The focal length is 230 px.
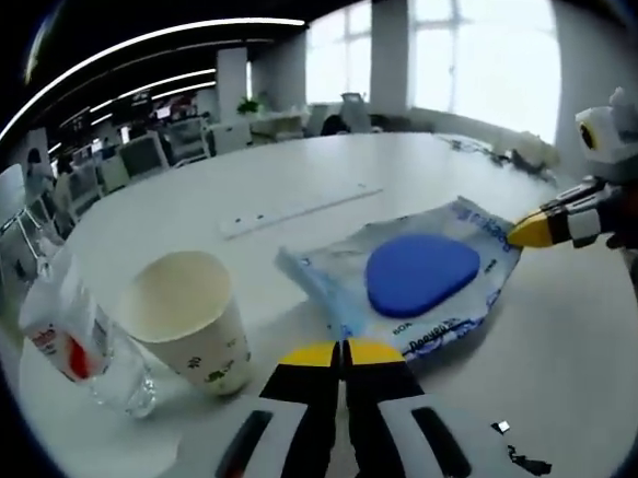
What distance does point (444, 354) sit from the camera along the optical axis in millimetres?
139

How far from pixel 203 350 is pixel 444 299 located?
15.3cm

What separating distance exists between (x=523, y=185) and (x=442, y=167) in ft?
0.99

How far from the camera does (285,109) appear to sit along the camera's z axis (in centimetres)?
455.2

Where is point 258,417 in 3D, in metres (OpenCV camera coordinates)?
(-0.020, 0.054, 0.054)

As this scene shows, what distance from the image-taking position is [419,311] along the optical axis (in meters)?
0.14

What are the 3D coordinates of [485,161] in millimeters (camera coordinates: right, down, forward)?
(648, -312, 705)

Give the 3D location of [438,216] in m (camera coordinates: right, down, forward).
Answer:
(0.121, -0.024, 0.214)

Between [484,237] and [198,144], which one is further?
[198,144]

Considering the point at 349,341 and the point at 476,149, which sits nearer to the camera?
the point at 349,341

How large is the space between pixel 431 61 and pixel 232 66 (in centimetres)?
450.1

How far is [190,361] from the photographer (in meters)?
0.09

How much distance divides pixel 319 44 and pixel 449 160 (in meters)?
4.06

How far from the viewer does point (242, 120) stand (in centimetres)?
267.5

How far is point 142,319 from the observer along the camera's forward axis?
9.7 cm

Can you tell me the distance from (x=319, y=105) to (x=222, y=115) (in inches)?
139.13

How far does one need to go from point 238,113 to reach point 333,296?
3728 millimetres

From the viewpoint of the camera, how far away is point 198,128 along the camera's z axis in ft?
7.74

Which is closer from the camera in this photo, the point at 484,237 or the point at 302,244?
the point at 484,237

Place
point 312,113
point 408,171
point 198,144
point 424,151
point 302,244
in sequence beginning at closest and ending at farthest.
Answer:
point 302,244 → point 408,171 → point 424,151 → point 312,113 → point 198,144

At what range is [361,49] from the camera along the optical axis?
2.49 meters

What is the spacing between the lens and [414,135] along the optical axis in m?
1.09

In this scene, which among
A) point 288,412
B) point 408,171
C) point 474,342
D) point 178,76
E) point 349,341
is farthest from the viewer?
point 178,76
